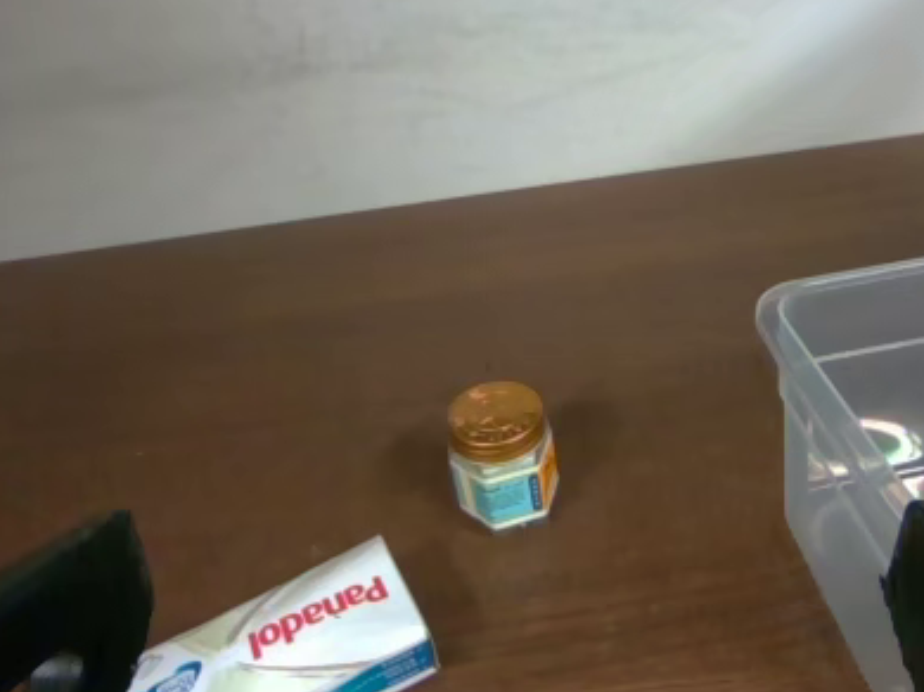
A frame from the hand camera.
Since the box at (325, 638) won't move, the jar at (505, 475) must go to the left in the image to meet it.
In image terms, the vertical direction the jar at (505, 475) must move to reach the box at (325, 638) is down.
